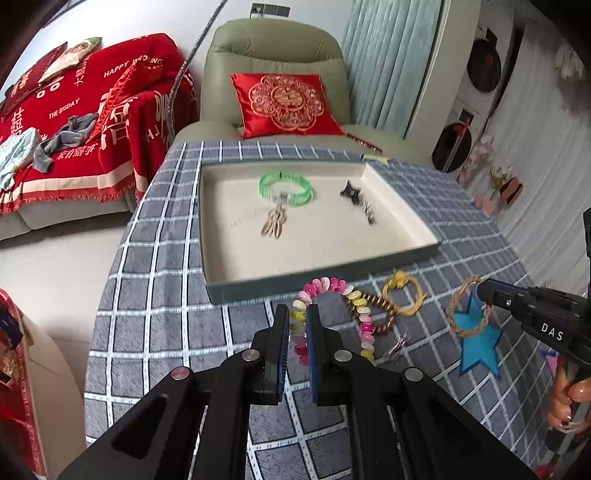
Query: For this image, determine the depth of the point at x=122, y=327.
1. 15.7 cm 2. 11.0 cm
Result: 1
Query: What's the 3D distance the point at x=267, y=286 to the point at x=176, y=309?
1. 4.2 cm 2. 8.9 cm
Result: 2
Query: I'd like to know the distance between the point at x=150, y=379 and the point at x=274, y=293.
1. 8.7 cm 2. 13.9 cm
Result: 2
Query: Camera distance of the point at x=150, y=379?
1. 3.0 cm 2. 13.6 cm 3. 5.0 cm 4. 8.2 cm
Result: 2
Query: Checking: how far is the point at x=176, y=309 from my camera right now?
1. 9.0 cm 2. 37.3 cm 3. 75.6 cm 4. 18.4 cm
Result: 4
